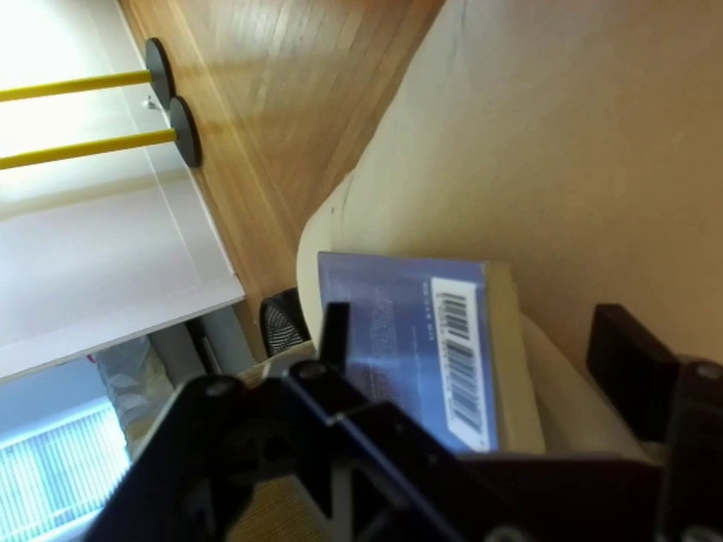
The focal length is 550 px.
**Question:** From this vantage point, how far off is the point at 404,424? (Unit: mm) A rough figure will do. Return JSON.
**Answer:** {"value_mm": 95}

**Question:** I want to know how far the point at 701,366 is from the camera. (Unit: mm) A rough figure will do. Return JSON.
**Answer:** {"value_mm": 120}

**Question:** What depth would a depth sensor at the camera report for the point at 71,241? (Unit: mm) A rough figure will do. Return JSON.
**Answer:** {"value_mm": 2676}

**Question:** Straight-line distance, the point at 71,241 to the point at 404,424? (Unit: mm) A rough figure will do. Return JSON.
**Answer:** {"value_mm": 2945}

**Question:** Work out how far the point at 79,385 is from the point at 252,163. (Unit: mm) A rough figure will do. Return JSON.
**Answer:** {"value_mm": 2441}

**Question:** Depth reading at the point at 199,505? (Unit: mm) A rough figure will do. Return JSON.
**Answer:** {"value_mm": 85}

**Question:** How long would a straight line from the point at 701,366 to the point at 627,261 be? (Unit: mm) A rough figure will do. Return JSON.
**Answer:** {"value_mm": 64}

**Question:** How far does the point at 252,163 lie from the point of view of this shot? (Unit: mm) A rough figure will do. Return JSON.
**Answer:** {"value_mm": 2308}

